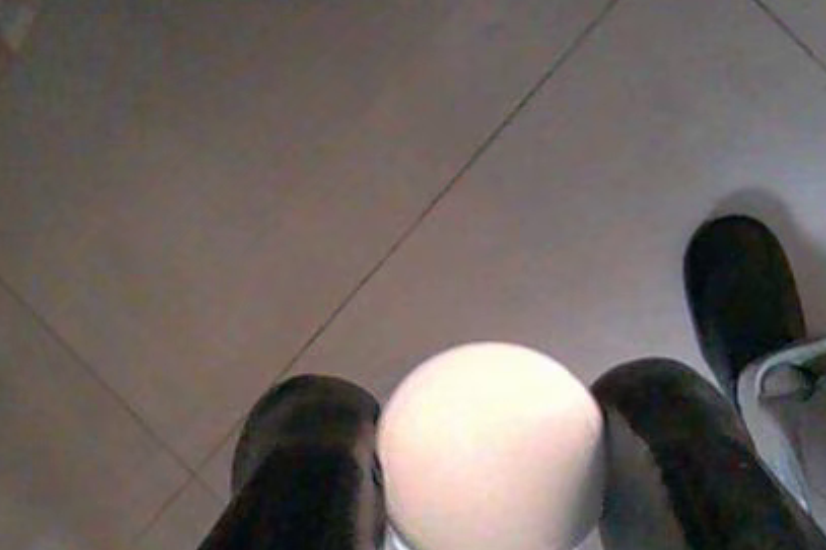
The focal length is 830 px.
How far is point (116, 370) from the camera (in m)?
0.757
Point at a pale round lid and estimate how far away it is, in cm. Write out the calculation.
Position in the image: (492, 431)
Edge pixels: (380, 458), (601, 458)
Apparent span = 601 - 380 = 221 px
Physical span ~ 2.5 cm
Depth = focal length * physical span / apparent span = 830 * 2.5 / 221 = 9.4 cm
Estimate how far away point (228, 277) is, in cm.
69.4
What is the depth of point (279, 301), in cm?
68.8
